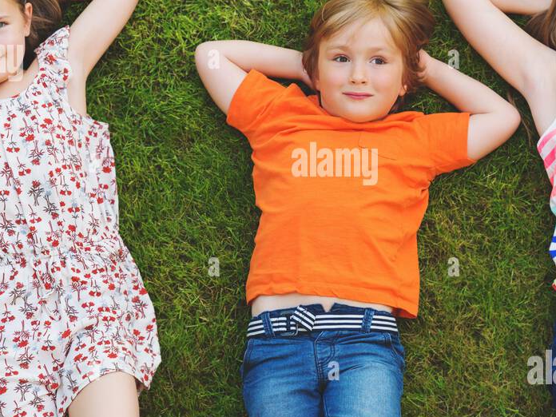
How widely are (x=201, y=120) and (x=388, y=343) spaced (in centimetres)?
113

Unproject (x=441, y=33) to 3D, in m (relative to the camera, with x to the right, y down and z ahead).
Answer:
(0.64, -0.69, 3.57)

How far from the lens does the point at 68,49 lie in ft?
11.4

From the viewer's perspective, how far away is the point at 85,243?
3325 mm

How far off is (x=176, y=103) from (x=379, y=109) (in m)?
0.81

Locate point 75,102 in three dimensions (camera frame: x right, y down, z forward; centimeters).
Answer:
(-75, -39, 346)

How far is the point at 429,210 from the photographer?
3.49m

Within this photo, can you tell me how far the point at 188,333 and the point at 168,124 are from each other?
811mm

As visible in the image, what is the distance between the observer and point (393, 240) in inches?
129

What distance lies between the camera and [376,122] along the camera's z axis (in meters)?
3.37

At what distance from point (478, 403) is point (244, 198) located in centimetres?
117

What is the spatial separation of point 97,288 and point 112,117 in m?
0.73

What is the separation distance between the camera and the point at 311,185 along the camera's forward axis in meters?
3.30

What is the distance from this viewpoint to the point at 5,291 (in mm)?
3229

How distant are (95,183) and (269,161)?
2.12ft

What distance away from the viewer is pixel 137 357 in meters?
3.26

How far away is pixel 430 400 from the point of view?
338cm

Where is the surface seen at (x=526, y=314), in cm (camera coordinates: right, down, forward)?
(94, 40, 341)
